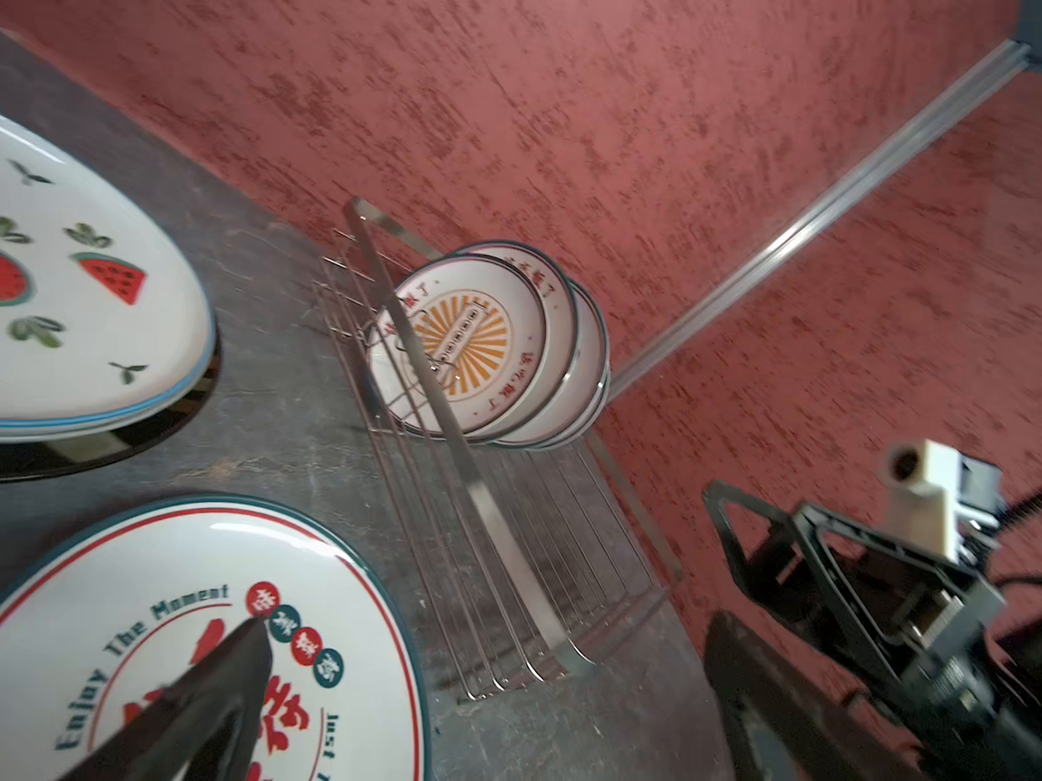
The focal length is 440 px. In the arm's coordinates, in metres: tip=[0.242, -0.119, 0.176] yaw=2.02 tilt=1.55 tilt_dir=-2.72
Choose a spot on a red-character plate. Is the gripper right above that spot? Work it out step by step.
Red-character plate: pixel (152, 609)
Going straight down, the gripper lands: below the image
Offset right in the image ≈ -0.044 m
Offset up in the image ≈ 0.069 m
Image right, in the arm's axes = (cos(yaw), sin(yaw)) = (cos(2.02), sin(2.02)) = (-0.434, 0.901)
Image up, in the arm's axes = (-sin(yaw), cos(yaw)) = (-0.901, -0.434)
Move = offset right · image right + offset up · image up = -0.044 · (-0.434, 0.901) + 0.069 · (-0.901, -0.434) = (-0.043, -0.070) m
Target = tip + move = (0.242, -0.119) + (-0.043, -0.070) = (0.199, -0.189) m
Distance to move = √((-0.043)² + (-0.070)²) = 0.082 m
Lined up (within 0.02 m)? 0.082 ≥ 0.02, so no
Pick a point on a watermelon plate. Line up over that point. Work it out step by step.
Watermelon plate: pixel (3, 284)
Going straight down, the gripper lands: below the image
Offset right in the image ≈ -0.181 m
Offset up in the image ≈ 0.149 m
Image right, in the arm's axes = (cos(yaw), sin(yaw)) = (cos(2.02), sin(2.02)) = (-0.434, 0.901)
Image up, in the arm's axes = (-sin(yaw), cos(yaw)) = (-0.901, -0.434)
Move = offset right · image right + offset up · image up = -0.181 · (-0.434, 0.901) + 0.149 · (-0.901, -0.434) = (-0.056, -0.228) m
Target = tip + move = (0.242, -0.119) + (-0.056, -0.228) = (0.186, -0.347) m
Distance to move = √((-0.056)² + (-0.228)²) = 0.235 m
Lined up before moving (within 0.02 m)? 0.235 ≥ 0.02, so no
